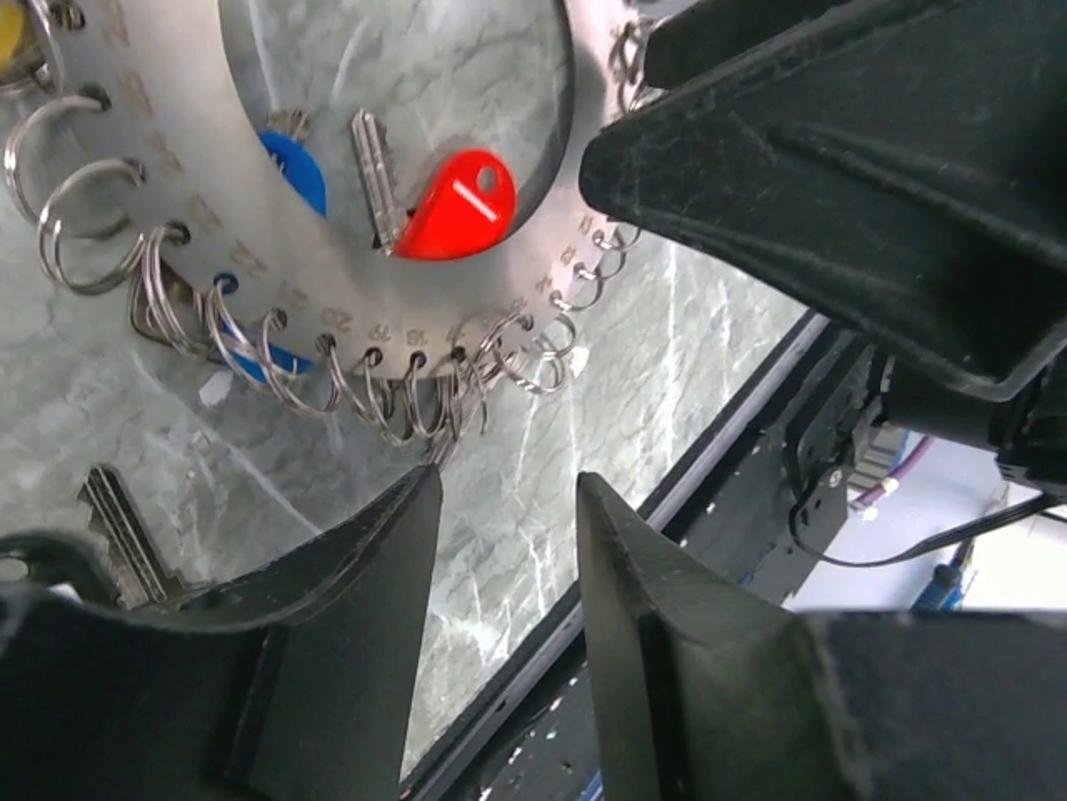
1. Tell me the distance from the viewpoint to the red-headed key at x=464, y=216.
15.3 cm or so.
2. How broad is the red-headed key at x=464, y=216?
That'd be about 2.2 cm.
